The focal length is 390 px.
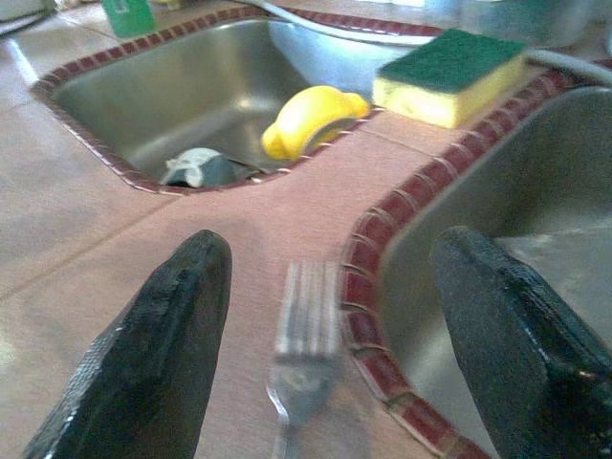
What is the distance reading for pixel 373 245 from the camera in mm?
184

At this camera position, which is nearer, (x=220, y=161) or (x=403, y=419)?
(x=403, y=419)

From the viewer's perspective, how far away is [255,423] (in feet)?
0.410

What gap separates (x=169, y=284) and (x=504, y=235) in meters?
0.299

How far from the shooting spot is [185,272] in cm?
7.7

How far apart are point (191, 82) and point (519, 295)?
1.915 ft

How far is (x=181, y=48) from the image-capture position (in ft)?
1.765

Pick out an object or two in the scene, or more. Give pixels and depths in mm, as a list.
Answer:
- sponge (450, 74): 248 mm

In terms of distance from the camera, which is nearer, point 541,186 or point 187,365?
point 187,365

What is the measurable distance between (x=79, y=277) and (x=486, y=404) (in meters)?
0.184

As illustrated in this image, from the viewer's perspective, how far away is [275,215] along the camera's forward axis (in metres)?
0.203

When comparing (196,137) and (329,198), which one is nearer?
(329,198)

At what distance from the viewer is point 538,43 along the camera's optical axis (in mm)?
283

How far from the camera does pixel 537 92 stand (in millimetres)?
270

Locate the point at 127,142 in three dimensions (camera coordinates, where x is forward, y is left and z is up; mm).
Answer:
(530, 246, 114)

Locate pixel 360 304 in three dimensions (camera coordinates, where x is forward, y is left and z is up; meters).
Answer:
(0.158, -0.023, -0.033)

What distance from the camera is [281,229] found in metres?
0.194

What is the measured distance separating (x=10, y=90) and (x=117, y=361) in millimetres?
504
